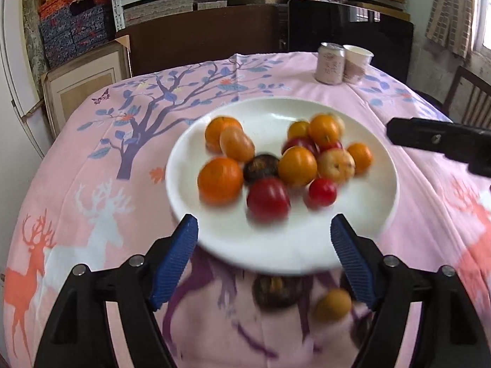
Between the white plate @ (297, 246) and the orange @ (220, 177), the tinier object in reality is the orange.
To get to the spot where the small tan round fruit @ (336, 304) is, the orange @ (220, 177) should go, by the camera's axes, 9 centimeters right, 9 centimeters down and 7 centimeters back.
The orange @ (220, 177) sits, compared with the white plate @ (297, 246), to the left in the photo.
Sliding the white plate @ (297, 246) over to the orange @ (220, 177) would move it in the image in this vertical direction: up.
